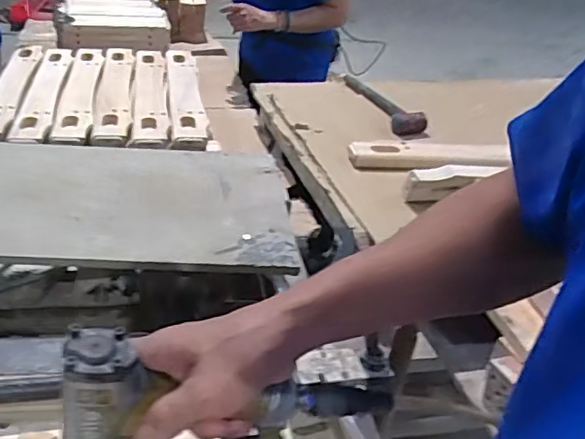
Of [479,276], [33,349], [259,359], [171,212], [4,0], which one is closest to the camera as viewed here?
[259,359]

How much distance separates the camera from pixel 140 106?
1.27 m

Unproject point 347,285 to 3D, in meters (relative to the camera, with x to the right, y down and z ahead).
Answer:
(0.036, 0.046, 0.432)

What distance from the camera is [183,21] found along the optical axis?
1.95 metres

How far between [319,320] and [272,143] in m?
1.04

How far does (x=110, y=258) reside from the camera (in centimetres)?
64.9

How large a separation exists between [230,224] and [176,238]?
7.6cm

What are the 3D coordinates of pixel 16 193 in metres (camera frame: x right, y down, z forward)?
(-0.354, -0.032, 0.696)

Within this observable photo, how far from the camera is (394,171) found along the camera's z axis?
1.18 meters

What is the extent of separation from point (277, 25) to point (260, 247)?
106.4 centimetres

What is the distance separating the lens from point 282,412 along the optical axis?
1.456 ft

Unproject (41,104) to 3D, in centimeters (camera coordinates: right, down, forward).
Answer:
(-48.4, -22.1, 103.9)

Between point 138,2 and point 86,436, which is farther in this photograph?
point 138,2

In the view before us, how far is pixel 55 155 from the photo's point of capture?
802mm

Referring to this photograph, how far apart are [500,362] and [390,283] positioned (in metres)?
0.52

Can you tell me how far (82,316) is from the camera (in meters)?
0.71

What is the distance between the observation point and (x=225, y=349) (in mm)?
395

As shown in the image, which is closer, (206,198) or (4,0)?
(206,198)

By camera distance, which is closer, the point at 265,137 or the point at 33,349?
the point at 33,349

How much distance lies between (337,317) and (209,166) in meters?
0.47

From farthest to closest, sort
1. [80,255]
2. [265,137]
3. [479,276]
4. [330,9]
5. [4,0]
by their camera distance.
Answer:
[330,9], [265,137], [4,0], [80,255], [479,276]

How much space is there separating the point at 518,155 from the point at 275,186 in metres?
0.44

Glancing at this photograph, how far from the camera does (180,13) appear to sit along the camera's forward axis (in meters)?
1.92
